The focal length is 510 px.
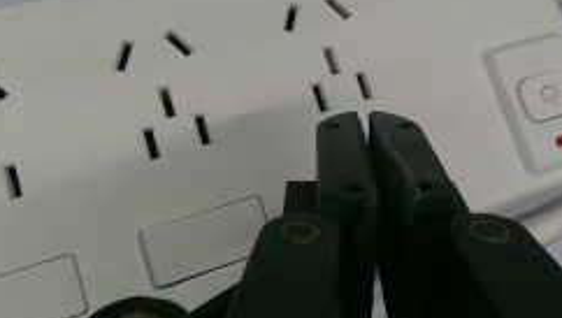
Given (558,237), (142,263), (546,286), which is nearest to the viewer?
(546,286)

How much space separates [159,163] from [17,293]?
41mm

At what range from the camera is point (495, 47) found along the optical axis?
13.9 centimetres

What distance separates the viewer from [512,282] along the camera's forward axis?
61mm

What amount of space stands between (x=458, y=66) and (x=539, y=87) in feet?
0.078

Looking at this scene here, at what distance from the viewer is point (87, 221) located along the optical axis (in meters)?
0.121

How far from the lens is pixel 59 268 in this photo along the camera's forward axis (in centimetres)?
11.8

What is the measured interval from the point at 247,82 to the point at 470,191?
0.066 metres

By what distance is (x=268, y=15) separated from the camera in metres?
0.135

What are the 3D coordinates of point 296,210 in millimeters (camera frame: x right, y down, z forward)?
(3, 9, 88)

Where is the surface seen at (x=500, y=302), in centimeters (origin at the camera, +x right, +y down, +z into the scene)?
(2.6, 1.7, 5.8)

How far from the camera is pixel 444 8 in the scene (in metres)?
0.140

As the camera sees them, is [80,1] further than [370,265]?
Yes

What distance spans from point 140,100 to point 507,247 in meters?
0.093

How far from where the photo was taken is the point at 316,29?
136mm

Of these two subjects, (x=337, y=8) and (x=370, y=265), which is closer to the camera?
(x=370, y=265)

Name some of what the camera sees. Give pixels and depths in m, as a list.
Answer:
- power strip [189, 47]: 0.131 m
- switch [544, 94]: 0.135 m

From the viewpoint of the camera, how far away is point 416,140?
0.091 metres
